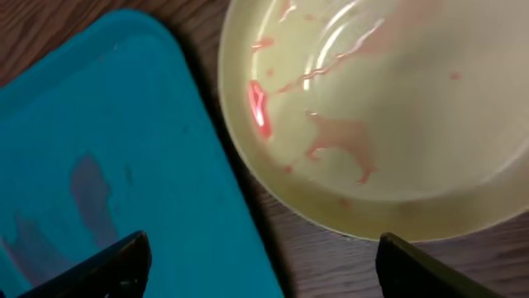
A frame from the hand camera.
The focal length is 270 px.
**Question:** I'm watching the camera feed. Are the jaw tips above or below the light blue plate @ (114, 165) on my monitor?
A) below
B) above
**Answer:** A)

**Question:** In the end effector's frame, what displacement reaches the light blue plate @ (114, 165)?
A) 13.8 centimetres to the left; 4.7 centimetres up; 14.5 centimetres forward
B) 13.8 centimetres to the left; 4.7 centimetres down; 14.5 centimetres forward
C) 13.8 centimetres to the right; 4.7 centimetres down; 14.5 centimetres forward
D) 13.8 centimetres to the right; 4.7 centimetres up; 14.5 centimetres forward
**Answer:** B)

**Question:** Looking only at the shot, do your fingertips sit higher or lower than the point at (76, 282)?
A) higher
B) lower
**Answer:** A)

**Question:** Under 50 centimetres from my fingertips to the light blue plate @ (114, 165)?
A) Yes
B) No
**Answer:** A)

